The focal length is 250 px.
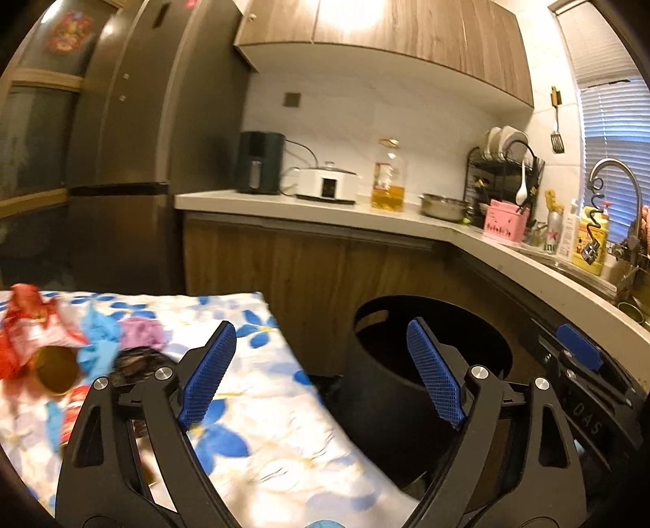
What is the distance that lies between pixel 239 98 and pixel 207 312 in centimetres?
118.6

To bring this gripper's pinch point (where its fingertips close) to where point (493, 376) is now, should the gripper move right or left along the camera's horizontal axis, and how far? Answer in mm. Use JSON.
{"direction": "right", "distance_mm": 60}

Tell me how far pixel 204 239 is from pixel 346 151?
843mm

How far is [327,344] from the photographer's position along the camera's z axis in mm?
922

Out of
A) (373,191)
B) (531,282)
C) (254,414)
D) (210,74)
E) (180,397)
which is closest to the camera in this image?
(180,397)

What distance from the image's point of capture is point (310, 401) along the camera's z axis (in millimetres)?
255

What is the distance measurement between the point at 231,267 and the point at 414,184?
1.021 m

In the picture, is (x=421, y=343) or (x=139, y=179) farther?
(x=139, y=179)

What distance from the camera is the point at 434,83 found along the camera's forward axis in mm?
953

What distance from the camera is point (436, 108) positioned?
3.641ft

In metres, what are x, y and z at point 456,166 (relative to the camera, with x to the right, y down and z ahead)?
(0.775, -0.528, 1.202)

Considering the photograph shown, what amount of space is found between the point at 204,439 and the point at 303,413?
4.39 inches

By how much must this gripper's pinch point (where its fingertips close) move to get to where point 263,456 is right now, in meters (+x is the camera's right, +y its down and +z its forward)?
(-0.052, 0.144, 0.034)

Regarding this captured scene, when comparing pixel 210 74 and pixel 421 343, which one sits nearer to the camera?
pixel 421 343

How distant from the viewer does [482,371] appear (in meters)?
0.067

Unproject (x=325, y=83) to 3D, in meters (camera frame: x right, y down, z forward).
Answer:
(0.020, -0.970, 1.120)

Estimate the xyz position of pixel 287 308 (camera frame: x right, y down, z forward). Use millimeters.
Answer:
(-125, 179, 879)

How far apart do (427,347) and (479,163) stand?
141.5 cm

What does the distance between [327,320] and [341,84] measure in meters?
1.212

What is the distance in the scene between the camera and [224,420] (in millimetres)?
194

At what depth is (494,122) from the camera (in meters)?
1.081

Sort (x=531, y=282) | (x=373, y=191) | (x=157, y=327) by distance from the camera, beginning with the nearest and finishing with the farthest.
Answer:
1. (x=157, y=327)
2. (x=531, y=282)
3. (x=373, y=191)

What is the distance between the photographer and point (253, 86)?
44.71 inches

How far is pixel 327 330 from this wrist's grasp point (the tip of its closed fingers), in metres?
0.807

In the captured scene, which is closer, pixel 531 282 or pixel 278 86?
pixel 531 282

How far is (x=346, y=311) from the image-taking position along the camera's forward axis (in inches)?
34.41

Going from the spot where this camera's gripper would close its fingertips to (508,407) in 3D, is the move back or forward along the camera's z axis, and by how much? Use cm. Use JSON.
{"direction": "back", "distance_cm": 7.7}
